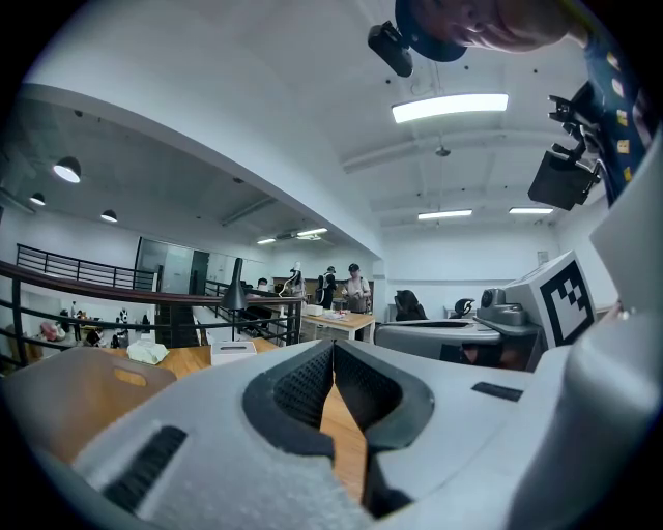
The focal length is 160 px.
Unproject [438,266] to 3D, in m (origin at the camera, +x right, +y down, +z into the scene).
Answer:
(3.158, 0.074, 4.025)

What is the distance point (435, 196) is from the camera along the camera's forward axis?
319.1 cm

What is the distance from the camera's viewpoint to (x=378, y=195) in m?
3.623

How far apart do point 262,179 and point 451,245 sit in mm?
4887

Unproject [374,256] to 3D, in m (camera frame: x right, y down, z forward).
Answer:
(1.286, -0.228, 4.439)

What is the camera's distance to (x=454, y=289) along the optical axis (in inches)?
146.99

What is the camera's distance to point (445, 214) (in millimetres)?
2885

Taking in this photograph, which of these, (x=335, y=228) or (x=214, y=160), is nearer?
(x=214, y=160)

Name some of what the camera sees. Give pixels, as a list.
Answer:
- basket [73, 388]

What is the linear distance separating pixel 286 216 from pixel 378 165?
3514 millimetres

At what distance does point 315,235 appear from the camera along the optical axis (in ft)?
16.834

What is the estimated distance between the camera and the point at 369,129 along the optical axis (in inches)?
78.37

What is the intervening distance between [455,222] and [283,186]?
4689 mm

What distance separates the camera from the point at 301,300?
186.4cm

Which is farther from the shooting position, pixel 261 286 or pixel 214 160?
pixel 261 286

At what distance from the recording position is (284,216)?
510.6 cm

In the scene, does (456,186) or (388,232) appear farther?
(388,232)

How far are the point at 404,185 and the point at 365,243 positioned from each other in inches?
64.18
